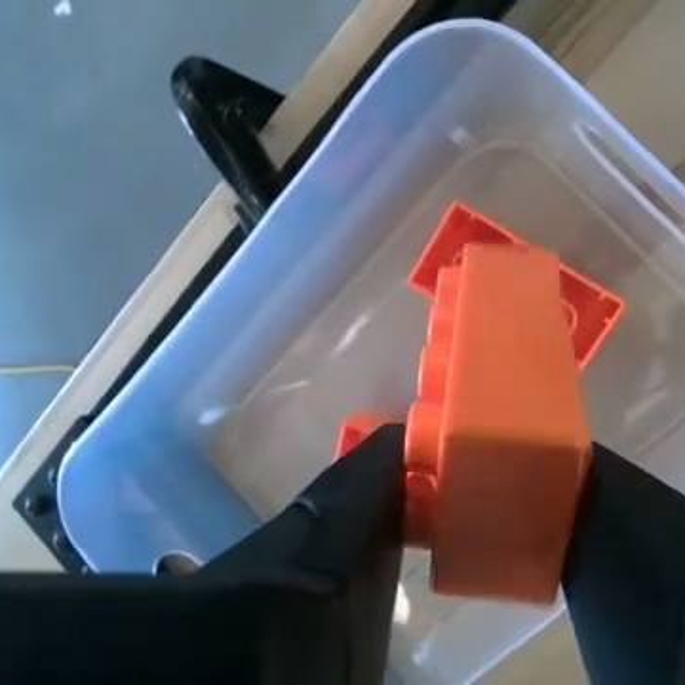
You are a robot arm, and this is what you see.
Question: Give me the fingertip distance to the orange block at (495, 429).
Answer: About 2.9 cm from the orange block at (495, 429).

